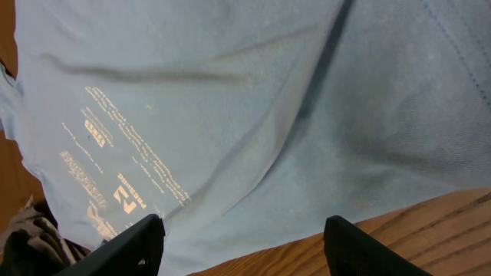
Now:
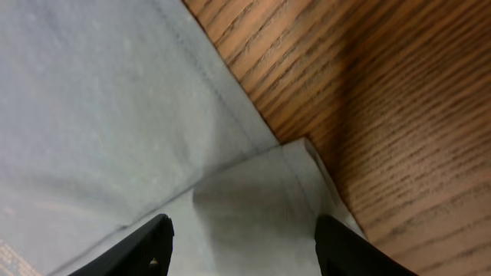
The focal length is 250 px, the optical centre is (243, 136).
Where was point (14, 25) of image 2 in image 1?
[159, 64]
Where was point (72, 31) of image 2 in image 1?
[188, 62]
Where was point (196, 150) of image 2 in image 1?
[262, 129]
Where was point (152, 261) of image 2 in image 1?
on the gripper
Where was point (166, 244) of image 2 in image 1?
on the gripper
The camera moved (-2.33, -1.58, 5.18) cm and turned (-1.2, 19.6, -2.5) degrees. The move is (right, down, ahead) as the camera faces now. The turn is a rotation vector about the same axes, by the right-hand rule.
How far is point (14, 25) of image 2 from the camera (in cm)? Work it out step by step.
In image 1: (159, 64)
Lens distortion: small
Corrected for the turn = (159, 64) rotated by (1.2, -19.6, 2.5) degrees = (50, 36)
Parallax in x = 50 - 14 = 36 px
Pixels from centre = 50 - 243 = -193 px
Depth = (focal length * move right - pixels from centre * move ahead) / parallax = (250 * (-2.33) - (-193) * 5.18) / 36 = (-582.5 - (-999.74)) / 36 = 417.24 / 36 = 11.6 cm
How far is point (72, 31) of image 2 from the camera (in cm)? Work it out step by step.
In image 1: (188, 62)
Lens distortion: small
Corrected for the turn = (188, 62) rotated by (1.2, -19.6, 2.5) degrees = (90, 40)
Parallax in x = 90 - 72 = 18 px
Pixels from centre = 90 - 243 = -153 px
Depth = (focal length * move right - pixels from centre * move ahead) / parallax = (250 * (-2.33) - (-153) * 5.18) / 18 = (-582.5 - (-792.54)) / 18 = 210.04 / 18 = 11.7 cm
